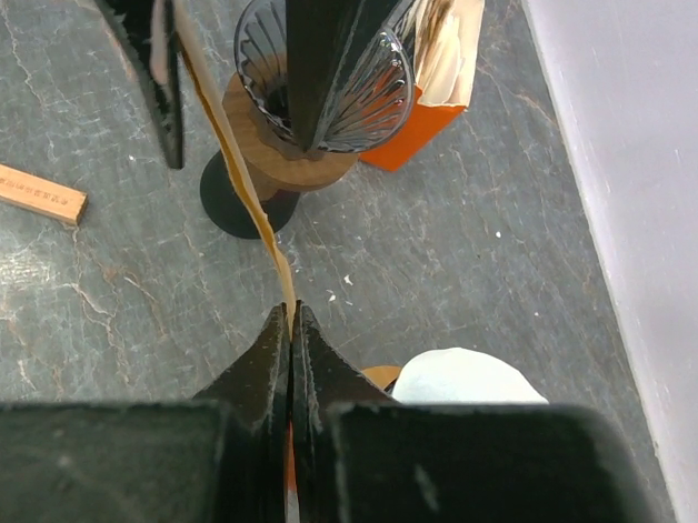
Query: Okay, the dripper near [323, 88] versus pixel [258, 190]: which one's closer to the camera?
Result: dripper near [323, 88]
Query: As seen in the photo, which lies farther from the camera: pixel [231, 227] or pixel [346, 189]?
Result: pixel [346, 189]
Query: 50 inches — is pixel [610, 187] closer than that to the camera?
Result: yep
